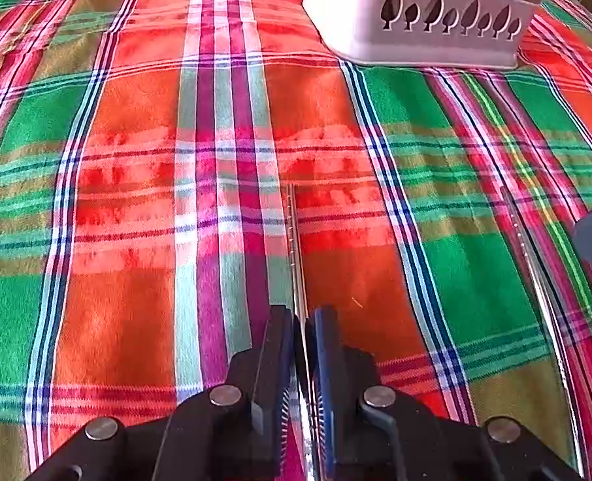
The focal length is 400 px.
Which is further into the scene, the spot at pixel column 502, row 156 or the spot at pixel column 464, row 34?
The spot at pixel column 464, row 34.
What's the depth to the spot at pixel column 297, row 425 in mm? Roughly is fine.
109 millimetres.
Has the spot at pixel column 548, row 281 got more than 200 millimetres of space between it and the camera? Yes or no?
No.
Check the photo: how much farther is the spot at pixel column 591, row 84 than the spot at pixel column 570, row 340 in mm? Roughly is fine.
112 millimetres.
